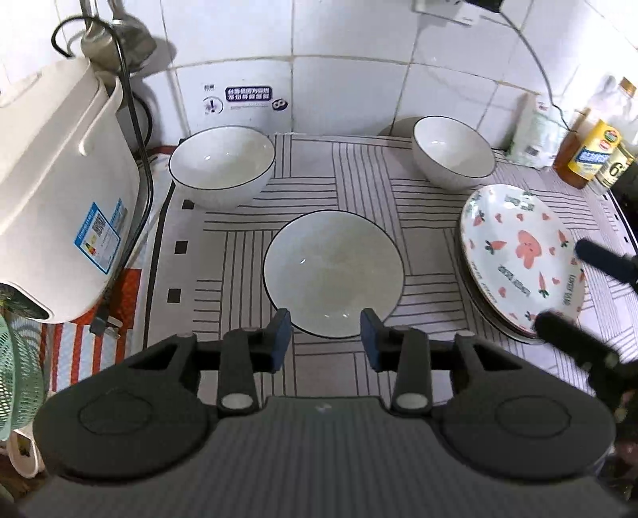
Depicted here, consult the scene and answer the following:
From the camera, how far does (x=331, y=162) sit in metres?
0.38

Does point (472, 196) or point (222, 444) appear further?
point (472, 196)

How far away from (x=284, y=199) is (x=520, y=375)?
315mm

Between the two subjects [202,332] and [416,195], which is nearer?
[202,332]

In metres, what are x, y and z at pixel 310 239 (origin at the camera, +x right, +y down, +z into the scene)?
(-0.010, -0.010, 0.269)

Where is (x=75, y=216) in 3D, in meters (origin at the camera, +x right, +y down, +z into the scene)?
(-0.212, -0.028, 0.187)

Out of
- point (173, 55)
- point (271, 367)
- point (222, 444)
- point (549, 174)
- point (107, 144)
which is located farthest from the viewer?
point (549, 174)

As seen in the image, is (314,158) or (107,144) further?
(314,158)

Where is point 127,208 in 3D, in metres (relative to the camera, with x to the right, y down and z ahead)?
(-0.220, -0.046, 0.279)

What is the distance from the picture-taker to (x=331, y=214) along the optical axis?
0.883 ft

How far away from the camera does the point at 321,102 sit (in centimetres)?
36.6

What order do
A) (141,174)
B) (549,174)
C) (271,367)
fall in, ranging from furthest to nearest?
(549,174), (141,174), (271,367)

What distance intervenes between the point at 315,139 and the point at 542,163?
0.39 meters

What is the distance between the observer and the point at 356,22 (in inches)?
10.41

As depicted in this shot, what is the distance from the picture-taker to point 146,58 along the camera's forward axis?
234 mm

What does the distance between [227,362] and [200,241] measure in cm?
25.9

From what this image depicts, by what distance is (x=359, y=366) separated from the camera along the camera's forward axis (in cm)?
25.9

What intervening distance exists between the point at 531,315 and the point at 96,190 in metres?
0.46

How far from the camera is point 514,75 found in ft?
1.03

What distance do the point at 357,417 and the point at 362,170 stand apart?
1.157ft

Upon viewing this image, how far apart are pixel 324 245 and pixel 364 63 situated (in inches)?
9.41

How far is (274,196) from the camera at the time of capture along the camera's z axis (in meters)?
0.35

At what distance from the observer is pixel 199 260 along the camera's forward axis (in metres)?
0.30
